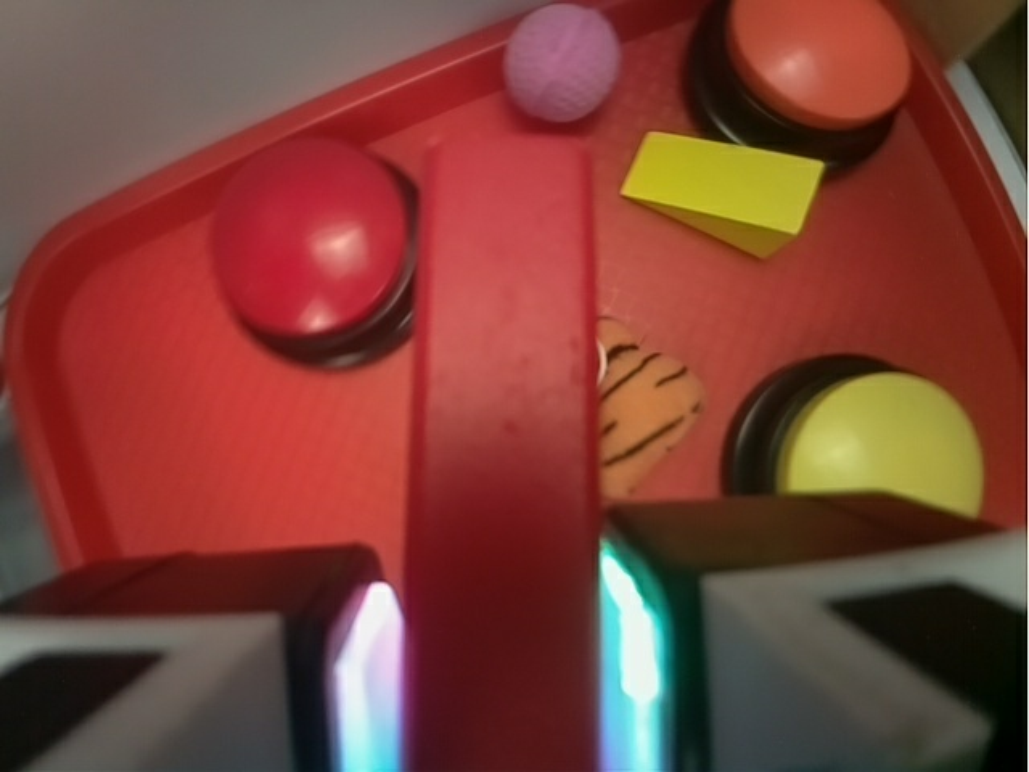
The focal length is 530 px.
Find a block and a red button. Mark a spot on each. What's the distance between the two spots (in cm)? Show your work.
Block: at (748, 197), depth ≈ 18.1 cm
Red button: at (309, 232), depth ≈ 17.8 cm
Offset across the image ≈ 15.2 cm
Depth offset = 18.1 − 17.8 = 0.3 cm
Total distance = √(offset across the image² + depth offset²) = √(15.2² + 0.3²) = 15.2 cm
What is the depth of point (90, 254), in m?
0.212
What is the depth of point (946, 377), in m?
0.198
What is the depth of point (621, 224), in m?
0.205
